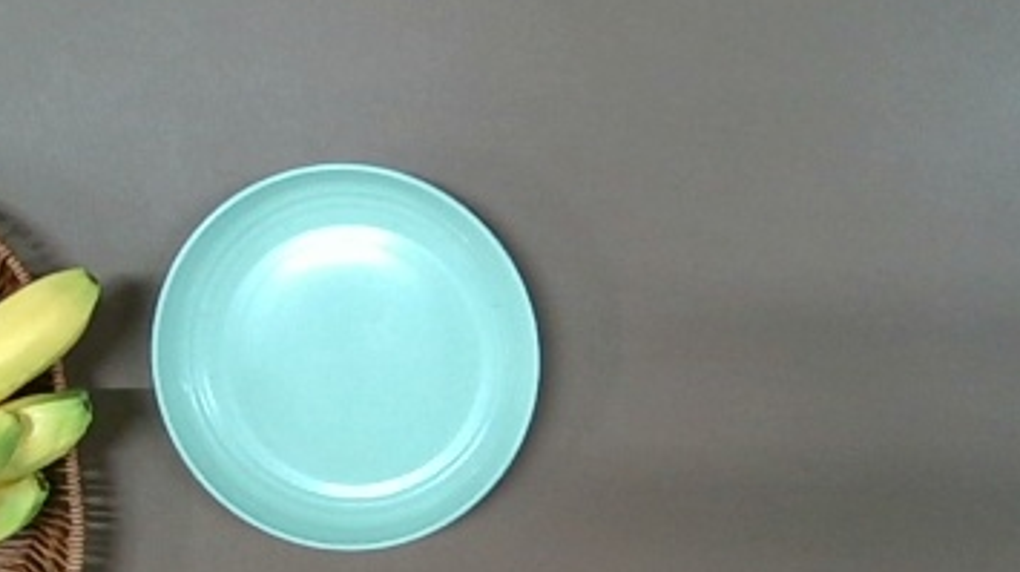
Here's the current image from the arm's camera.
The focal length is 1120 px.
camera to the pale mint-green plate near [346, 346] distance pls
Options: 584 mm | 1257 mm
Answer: 584 mm
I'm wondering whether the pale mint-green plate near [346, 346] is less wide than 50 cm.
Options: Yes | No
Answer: Yes
